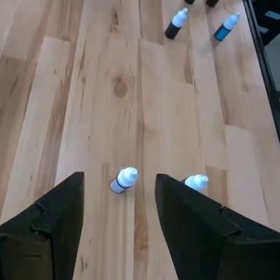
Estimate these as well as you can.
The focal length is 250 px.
Operator: The spot at pixel column 148, row 178 and the black-banded bottle at column 123, row 181: distance?
Robot: 6 centimeters.
Operator: Please tell me the depth of the black-banded bottle at column 123, row 181 as seen from the camera.
Robot: 25 centimeters.
Operator: Of the spot at pixel column 51, row 22 and the spot at pixel column 240, row 44, which has the smaller depth?
Robot: The spot at pixel column 51, row 22.
Operator: The spot at pixel column 245, row 171 — depth?
Robot: 37 centimeters.
Operator: So which is further, the spot at pixel column 182, row 42 or the spot at pixel column 148, row 178?
Robot: The spot at pixel column 182, row 42.
Operator: Tell me how far into the scene the spot at pixel column 263, row 50 sits, measured from the camera.
Robot: 52 centimeters.
Operator: Range to the spot at pixel column 88, row 193?
Robot: 26 centimeters.
Operator: Straight-line distance, the spot at pixel column 240, row 44 to the spot at pixel column 88, row 193?
Robot: 41 centimeters.
